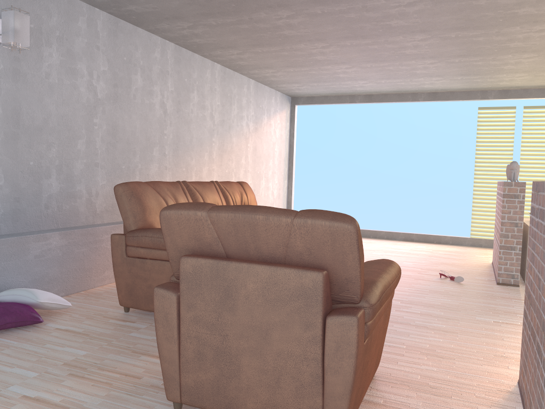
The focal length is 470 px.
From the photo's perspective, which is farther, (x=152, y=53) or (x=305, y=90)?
(x=305, y=90)

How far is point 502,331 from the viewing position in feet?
10.9

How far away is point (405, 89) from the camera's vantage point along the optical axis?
7550 mm

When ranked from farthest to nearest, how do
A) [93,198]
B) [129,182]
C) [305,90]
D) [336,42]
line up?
[305,90]
[336,42]
[93,198]
[129,182]

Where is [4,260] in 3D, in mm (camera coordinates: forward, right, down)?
(3322, -1886, 391)

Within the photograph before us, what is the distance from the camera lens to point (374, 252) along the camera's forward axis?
667 cm

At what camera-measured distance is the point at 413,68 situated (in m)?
6.11

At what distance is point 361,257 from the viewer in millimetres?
1728

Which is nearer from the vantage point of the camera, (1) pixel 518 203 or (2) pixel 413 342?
(2) pixel 413 342

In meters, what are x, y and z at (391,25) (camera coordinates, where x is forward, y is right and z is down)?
(4.42, 1.12, -1.67)

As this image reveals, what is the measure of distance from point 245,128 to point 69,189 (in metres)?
3.42

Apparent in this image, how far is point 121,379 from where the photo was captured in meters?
2.36

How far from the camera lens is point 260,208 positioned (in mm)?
1818

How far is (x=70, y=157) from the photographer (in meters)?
4.03

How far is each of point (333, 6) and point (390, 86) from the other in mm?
3632

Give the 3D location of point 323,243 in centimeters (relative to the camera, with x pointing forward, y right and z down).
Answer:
(172, 19, 14)

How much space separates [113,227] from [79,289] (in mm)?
630

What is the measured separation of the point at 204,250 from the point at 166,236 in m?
0.18

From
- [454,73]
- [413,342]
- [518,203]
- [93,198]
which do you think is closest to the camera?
[413,342]

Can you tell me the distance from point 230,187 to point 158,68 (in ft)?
5.09

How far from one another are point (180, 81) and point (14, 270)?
2897mm

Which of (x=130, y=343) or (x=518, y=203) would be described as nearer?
(x=130, y=343)

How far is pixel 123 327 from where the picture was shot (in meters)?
3.14
